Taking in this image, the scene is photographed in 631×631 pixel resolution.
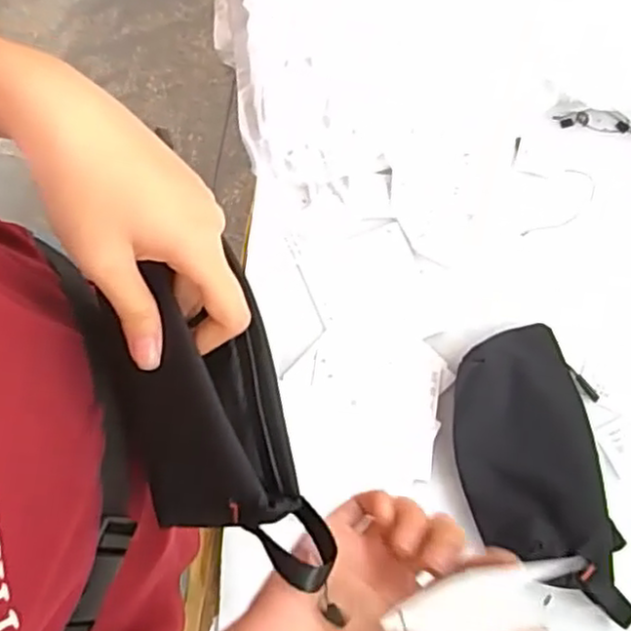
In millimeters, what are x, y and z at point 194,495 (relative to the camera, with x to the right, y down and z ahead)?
(-56, 84, 321)

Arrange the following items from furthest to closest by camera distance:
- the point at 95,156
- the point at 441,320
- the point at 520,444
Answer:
the point at 441,320 → the point at 520,444 → the point at 95,156

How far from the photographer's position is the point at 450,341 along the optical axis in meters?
0.559

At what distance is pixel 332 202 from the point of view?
58.7 cm

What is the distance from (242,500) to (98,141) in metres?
0.166

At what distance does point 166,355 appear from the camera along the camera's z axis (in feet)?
1.062

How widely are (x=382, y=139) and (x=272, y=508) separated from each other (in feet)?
1.203

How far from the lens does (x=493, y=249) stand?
57.7 centimetres

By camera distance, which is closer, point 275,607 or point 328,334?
point 275,607

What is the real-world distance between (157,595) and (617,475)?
1.174 feet

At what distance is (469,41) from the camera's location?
59.8 cm

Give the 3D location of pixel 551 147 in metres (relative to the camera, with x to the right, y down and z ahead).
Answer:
(0.206, -0.147, 0.596)

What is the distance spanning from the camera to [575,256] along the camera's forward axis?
0.581 m

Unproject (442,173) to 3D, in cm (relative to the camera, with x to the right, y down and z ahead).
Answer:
(10.8, -12.1, 58.0)

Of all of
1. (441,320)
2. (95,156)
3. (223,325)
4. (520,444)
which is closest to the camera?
(95,156)

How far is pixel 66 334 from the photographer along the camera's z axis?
327 mm

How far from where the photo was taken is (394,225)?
0.580 metres

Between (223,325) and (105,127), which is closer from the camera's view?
(105,127)

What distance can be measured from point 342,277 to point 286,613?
1.070ft

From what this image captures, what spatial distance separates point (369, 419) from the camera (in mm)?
540

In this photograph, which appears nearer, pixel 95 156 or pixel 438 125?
pixel 95 156

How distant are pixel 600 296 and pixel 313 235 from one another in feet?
0.803

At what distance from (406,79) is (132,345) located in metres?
0.377
